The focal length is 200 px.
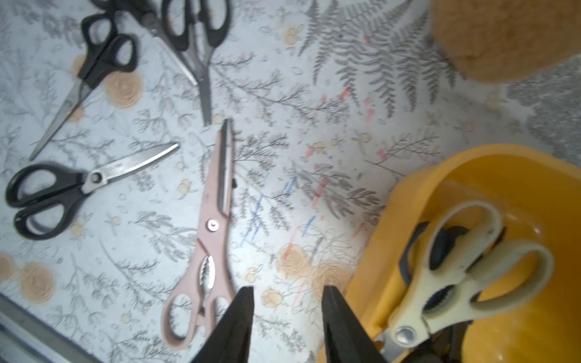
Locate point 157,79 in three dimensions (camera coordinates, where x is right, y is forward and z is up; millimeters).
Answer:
(-123, 192, 89)

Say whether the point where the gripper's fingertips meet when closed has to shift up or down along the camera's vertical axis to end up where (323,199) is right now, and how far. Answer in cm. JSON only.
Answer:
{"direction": "up", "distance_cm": 3.5}

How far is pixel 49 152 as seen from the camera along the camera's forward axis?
0.654 ft

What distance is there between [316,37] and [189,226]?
19.9cm

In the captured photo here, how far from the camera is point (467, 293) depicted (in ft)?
0.49

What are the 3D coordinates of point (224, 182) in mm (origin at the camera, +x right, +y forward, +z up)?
(-57, 184, -1)

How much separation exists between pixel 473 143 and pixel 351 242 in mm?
132

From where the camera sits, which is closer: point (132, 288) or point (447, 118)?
point (447, 118)

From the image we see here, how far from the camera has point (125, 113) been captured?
194 millimetres

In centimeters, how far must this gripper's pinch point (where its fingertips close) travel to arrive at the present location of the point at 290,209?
9.6

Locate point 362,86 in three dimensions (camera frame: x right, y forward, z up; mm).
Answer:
(67, 181, 79)

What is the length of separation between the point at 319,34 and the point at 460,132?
5.80 inches

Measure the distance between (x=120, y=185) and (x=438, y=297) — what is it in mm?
294

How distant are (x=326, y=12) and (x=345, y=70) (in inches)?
2.01

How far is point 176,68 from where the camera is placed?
0.626ft

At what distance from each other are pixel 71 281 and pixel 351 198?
0.28m

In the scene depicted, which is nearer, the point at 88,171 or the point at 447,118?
the point at 447,118

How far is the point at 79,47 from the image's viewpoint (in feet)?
0.64

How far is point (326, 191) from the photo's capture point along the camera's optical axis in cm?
18.5

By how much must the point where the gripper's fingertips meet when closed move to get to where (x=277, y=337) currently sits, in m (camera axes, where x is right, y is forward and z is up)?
(-0.010, 0.096, -0.086)

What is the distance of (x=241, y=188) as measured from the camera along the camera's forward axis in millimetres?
190

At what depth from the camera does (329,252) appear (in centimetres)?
18.6

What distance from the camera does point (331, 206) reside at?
185 mm

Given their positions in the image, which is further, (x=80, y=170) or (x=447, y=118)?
(x=80, y=170)

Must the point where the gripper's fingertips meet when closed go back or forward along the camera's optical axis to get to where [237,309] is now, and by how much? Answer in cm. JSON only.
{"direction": "back", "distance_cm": 1.8}
